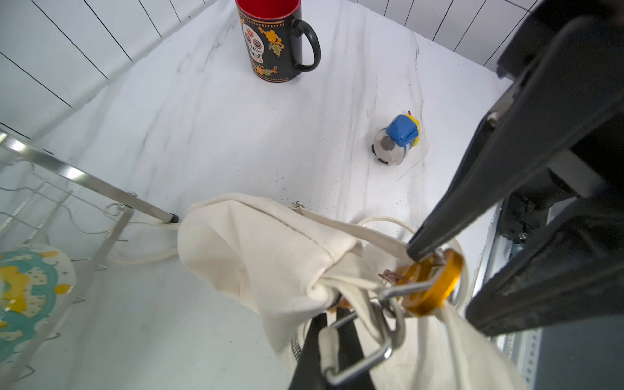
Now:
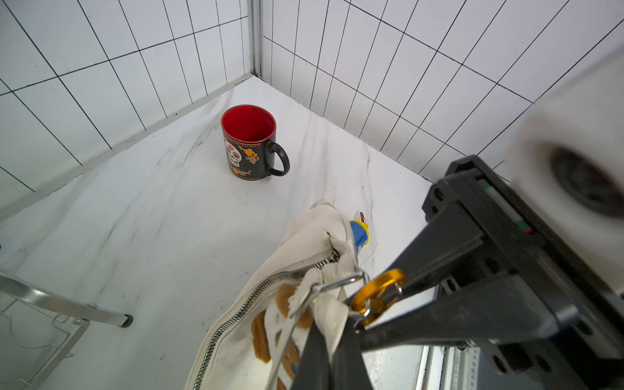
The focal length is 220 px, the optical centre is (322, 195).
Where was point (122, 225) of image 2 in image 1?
[154, 133]
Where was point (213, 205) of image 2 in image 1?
[240, 111]
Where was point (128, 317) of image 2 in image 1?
[173, 215]
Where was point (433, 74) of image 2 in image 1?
out of view
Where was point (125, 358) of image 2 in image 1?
[178, 249]
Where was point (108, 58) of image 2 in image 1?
out of view
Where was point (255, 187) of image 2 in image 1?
[283, 89]
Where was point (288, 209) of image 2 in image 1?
[322, 112]
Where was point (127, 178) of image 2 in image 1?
[151, 86]
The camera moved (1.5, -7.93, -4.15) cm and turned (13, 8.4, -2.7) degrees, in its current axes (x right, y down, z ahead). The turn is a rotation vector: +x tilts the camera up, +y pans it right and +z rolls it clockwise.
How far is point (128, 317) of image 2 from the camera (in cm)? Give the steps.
In image 1: (173, 215)
Lens distortion: small, but non-square pixels can throw off triangulation
Depth by eye ≈ 31.0 cm
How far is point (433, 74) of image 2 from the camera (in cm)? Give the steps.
In image 1: out of view, so can't triangulate
Depth by eye ≈ 50.5 cm
